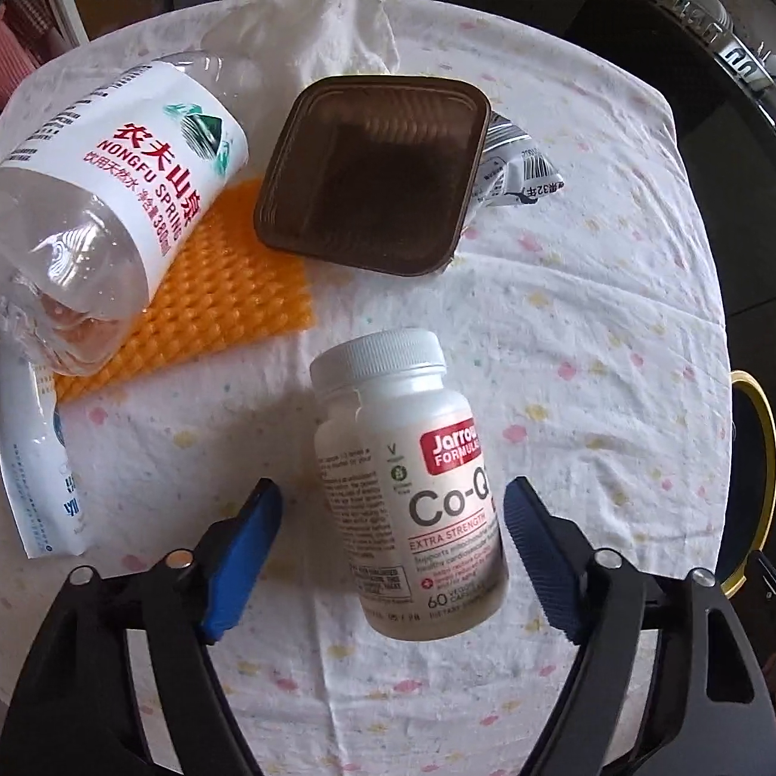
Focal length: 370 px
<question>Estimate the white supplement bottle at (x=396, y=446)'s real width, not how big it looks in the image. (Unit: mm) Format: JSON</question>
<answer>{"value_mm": 42}</answer>
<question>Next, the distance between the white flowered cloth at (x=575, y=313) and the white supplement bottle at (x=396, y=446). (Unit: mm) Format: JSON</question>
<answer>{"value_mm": 117}</answer>
